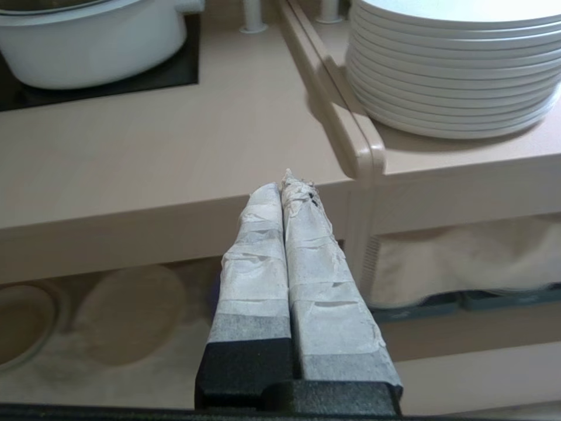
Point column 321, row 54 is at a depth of 54 cm.
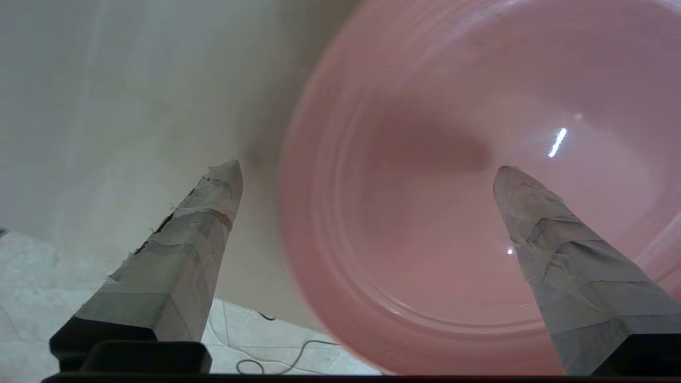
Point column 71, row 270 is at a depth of 131 cm.
